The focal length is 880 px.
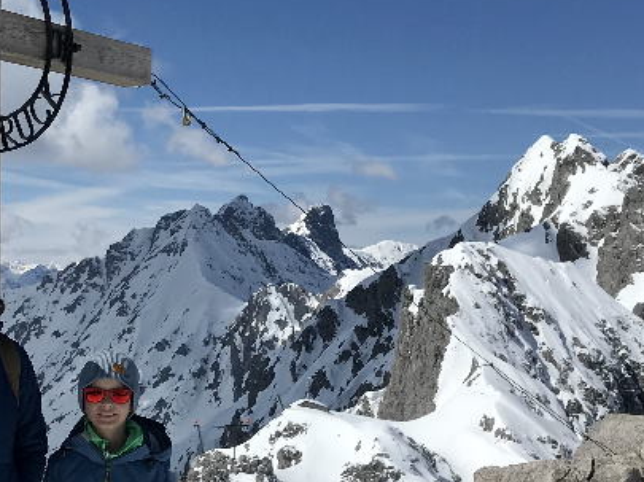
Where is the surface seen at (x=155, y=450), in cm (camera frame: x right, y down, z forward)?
(-115, 144, 591)

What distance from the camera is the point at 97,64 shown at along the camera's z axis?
319 inches

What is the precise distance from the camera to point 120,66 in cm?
828

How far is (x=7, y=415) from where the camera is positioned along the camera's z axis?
520cm

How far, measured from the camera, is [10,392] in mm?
5276

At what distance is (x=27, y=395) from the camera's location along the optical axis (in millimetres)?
5551

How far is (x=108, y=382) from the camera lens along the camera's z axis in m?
5.85

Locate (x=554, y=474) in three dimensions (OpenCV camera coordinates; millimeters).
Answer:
(4057, 4154, 15704)

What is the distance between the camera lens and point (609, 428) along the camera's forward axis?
692 inches

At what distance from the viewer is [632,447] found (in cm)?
1670

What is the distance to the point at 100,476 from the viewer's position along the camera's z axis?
573 cm
